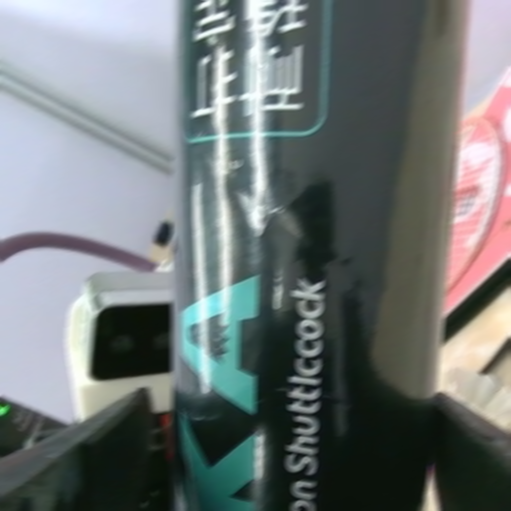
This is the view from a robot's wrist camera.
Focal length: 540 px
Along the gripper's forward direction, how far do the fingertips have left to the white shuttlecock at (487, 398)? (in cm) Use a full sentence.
For the fingertips to be even with the white shuttlecock at (487, 398), the arm must advance 16.5 centimetres.
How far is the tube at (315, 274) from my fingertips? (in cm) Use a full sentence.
Right now, the tube at (315, 274) is 5.8 centimetres from the gripper tips.
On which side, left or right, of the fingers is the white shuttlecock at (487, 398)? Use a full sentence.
Compared with the jaws, the white shuttlecock at (487, 398) is off to the right.
